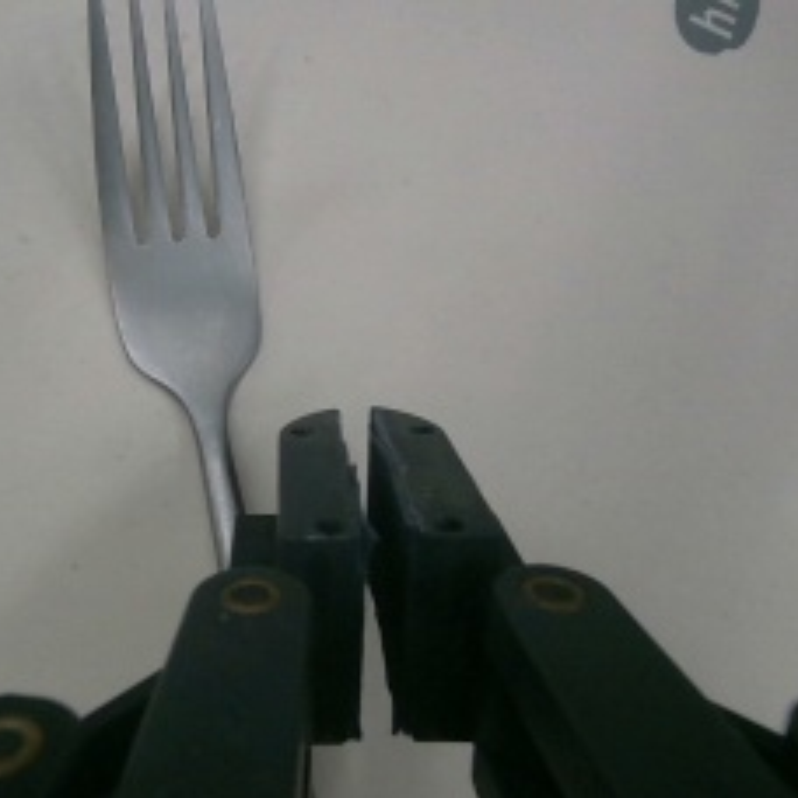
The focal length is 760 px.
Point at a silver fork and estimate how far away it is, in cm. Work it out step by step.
Position in the image: (176, 253)
Endpoints: (113, 290), (252, 269)
Apparent span = √((252 − 113)² + (290 − 269)²) = 141 px
Physical span ≈ 2.3 cm
Distance = focal length × physical span ÷ apparent span = 760 × 2.3 ÷ 141 = 12.4 cm
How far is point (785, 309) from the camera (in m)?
0.149
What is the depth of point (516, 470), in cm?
13.0
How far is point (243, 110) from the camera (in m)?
0.137
